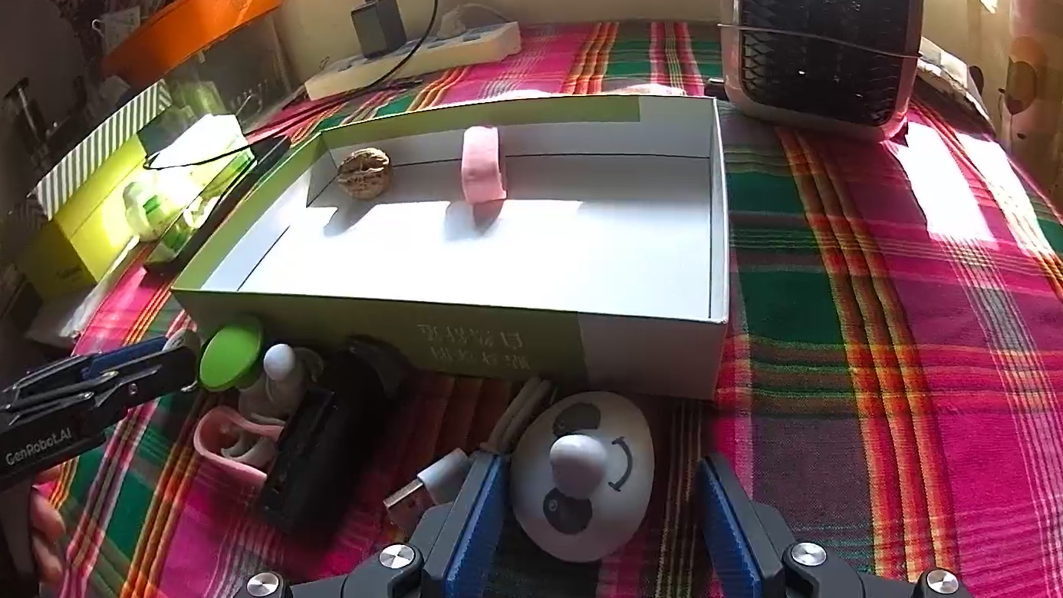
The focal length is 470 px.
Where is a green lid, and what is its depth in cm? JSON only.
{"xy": [231, 355], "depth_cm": 13.4}
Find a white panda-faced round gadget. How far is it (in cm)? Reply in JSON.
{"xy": [582, 476], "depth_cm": 10.7}
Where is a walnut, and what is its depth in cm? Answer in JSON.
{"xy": [363, 173], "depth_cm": 22.4}
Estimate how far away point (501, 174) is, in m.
0.212
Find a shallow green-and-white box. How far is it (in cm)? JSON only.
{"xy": [448, 307], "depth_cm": 12.7}
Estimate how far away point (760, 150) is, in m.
0.234
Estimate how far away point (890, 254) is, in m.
0.176
